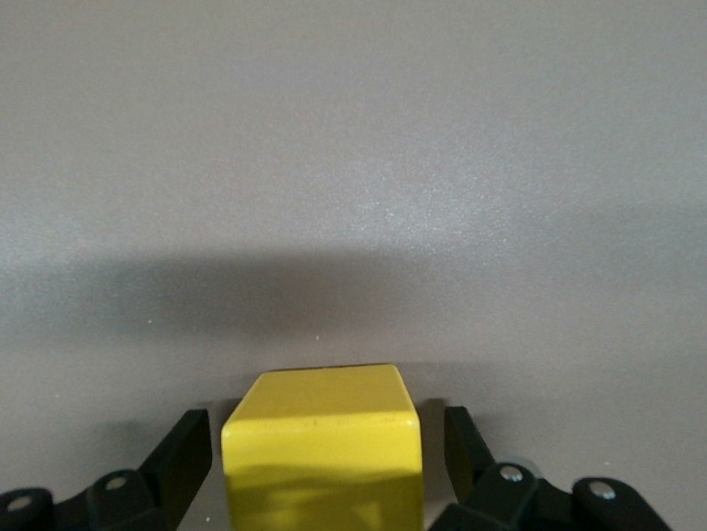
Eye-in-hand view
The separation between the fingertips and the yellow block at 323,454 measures 6 centimeters.
